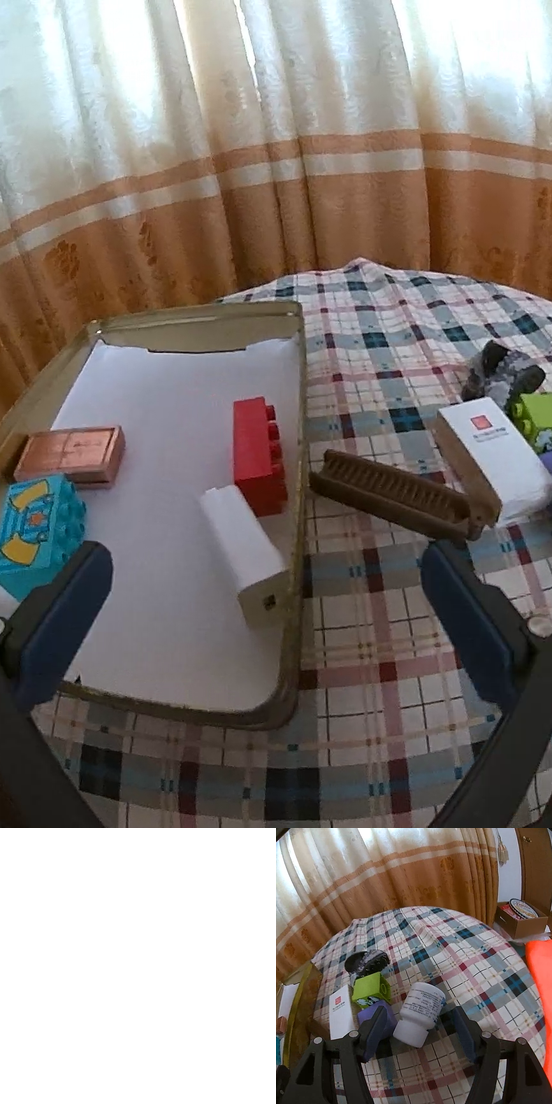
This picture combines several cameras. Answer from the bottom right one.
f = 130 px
Question: Estimate the distance between the camera and the cardboard box located at (x=521, y=922). Answer in metres.
Answer: About 0.527 m

Question: Any idea how far the dark brush located at (x=367, y=964) is from the white bottle located at (x=421, y=1012) in metres?
Answer: About 0.115 m

Question: Estimate the distance between the camera and the green block located at (x=372, y=990). Answer in metres.
Answer: About 0.139 m

Question: The white bottle located at (x=421, y=1012) or the dark brush located at (x=367, y=964), farther from camera?
Answer: The dark brush

Question: What depth would a depth sensor at the camera report for the purple block located at (x=390, y=1022) in metres?
Answer: About 0.120 m

Question: Is it the point at (x=348, y=875) or the point at (x=313, y=996) that's farther from the camera?
Answer: The point at (x=348, y=875)

